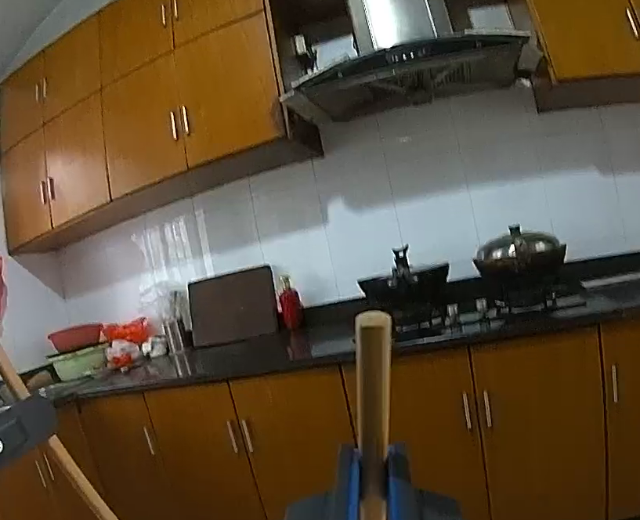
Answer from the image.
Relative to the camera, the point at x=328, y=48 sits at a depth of 195.7 cm.
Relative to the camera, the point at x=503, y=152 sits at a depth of 175.6 cm.
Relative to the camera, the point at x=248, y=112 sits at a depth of 166.7 cm.
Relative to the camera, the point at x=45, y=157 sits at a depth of 201.2 cm.
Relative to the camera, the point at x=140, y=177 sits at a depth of 182.3 cm.
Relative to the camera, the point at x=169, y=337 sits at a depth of 212.1 cm.
